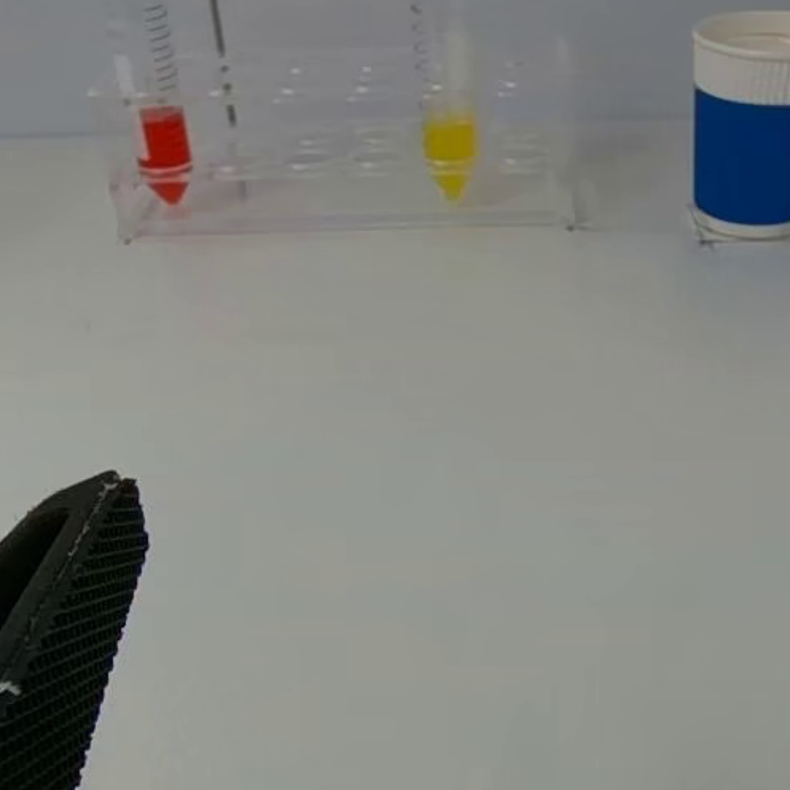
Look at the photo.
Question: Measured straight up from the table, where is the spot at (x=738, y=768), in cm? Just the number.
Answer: 0.0

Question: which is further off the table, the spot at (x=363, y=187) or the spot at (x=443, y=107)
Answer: spot at (x=443, y=107)

